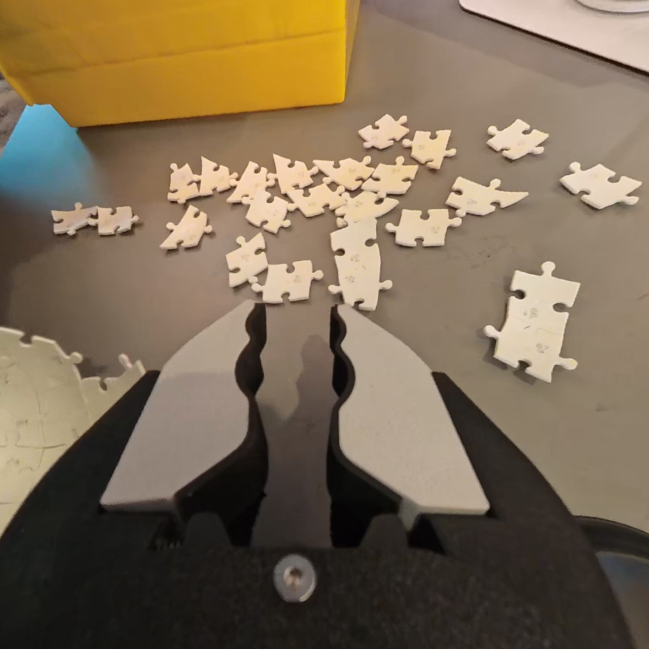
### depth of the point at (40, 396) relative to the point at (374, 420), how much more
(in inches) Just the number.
3.1

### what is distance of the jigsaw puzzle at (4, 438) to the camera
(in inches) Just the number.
6.0

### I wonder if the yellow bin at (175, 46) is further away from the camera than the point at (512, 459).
yes

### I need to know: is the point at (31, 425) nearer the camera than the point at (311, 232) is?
yes

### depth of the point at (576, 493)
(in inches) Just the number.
5.5

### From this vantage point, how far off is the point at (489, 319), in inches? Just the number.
7.2

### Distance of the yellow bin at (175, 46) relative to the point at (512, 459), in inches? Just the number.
13.0

